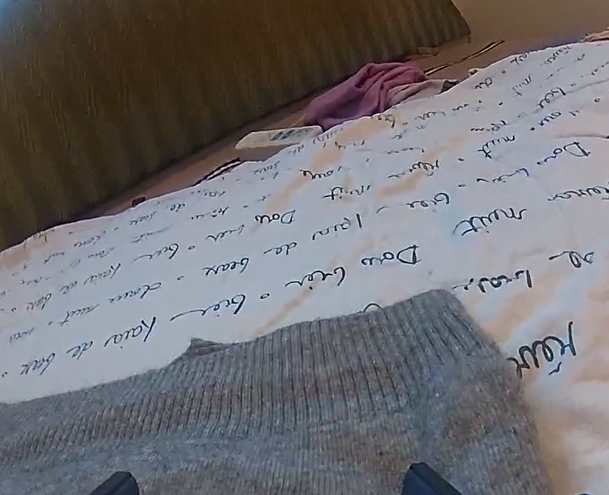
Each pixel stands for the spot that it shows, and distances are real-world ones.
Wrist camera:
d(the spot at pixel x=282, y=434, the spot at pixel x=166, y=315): 196 mm
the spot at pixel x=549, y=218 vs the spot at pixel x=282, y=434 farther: The spot at pixel x=549, y=218
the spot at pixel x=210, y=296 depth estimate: 338 mm
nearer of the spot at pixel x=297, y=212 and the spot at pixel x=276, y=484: The spot at pixel x=276, y=484
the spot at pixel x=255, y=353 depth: 230 mm
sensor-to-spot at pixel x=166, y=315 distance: 339 mm
